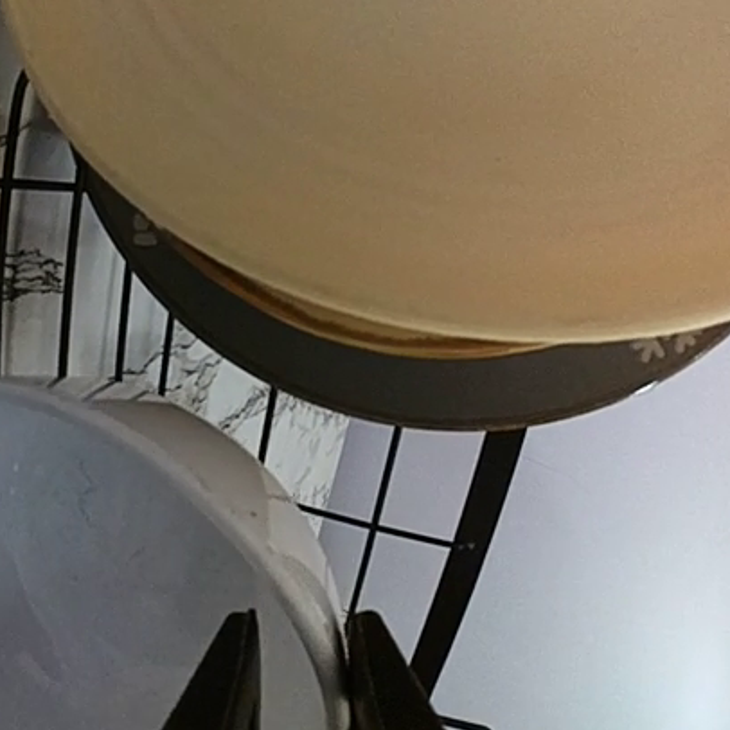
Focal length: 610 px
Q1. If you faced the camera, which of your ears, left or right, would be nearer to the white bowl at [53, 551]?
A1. right

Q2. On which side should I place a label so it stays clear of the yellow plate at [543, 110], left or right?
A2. left

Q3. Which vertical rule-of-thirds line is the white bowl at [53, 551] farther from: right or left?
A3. right

